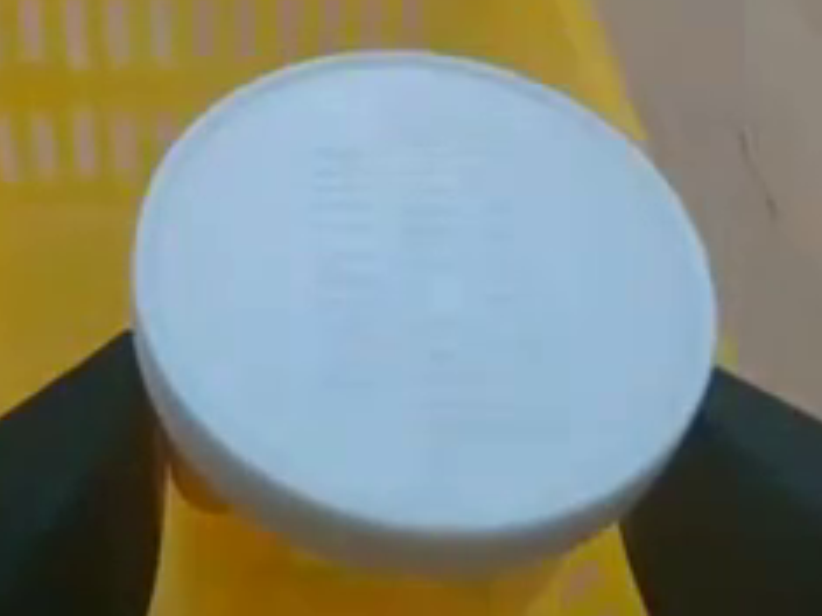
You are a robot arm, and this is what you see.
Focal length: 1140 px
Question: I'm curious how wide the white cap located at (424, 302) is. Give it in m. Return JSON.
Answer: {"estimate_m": 0.042}

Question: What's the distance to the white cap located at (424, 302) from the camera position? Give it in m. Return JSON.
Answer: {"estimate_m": 0.082}

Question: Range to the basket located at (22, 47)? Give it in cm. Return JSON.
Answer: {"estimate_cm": 18.4}

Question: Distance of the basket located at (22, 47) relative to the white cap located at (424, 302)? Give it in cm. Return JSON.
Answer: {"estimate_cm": 12.0}

